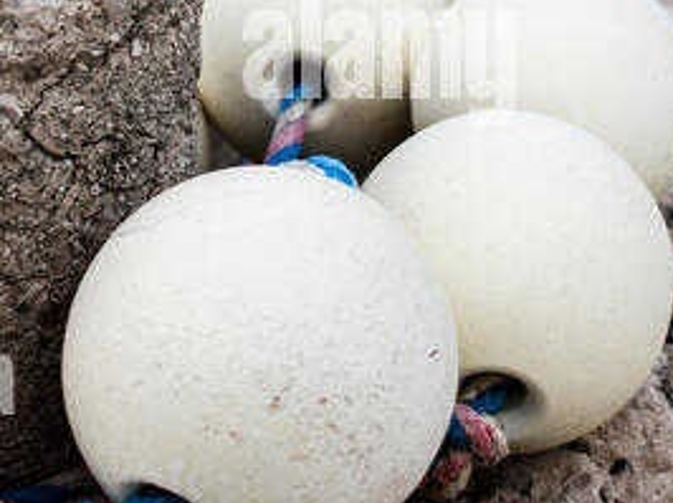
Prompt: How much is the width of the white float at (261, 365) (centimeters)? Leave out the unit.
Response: 12.3

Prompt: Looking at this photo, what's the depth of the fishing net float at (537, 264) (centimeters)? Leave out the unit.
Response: 69.4

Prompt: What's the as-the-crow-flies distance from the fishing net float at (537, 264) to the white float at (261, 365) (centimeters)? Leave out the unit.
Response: 11.1

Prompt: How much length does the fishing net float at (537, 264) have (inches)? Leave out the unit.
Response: 4.5

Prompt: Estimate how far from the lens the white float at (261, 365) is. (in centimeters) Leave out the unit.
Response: 63.6

